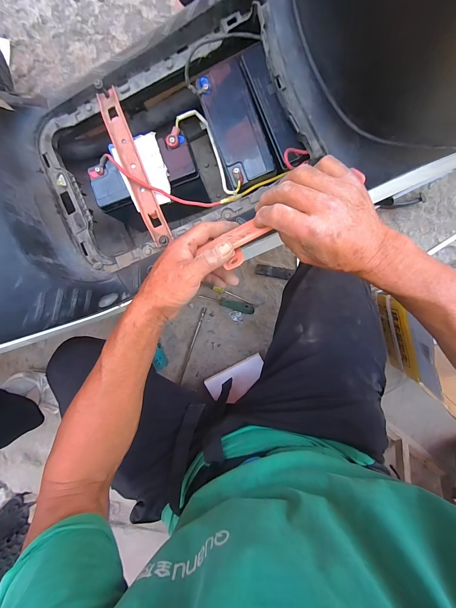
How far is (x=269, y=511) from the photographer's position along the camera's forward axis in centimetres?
25.8

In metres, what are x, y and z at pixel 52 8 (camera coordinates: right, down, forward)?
(-0.503, -0.849, 0.743)

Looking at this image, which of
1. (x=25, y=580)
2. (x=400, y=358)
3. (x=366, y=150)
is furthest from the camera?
(x=400, y=358)

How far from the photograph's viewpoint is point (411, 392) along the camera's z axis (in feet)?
2.408

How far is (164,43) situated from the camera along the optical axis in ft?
1.265

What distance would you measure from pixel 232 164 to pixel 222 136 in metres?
0.045

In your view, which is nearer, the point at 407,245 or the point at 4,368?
the point at 407,245

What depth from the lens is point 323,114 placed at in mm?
339

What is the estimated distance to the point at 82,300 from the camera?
1.342 feet

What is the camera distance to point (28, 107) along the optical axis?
41.1 cm

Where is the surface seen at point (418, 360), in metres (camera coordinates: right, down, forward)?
(0.375, 0.111, 0.510)

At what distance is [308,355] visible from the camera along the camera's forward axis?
454mm

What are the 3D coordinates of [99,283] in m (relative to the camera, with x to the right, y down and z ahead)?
(-0.211, -0.034, 0.424)

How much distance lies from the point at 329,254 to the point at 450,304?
0.120 m

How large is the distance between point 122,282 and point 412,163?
0.470m

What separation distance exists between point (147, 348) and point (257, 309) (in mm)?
474

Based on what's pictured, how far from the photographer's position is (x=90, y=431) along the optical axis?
11.74 inches

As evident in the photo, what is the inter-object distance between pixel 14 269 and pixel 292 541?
424 millimetres

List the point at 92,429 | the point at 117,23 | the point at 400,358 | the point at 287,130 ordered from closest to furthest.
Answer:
the point at 92,429
the point at 287,130
the point at 400,358
the point at 117,23

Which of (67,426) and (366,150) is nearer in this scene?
(67,426)

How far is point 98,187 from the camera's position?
42.8 cm

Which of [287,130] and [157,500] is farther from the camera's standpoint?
[157,500]

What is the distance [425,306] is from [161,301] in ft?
0.895
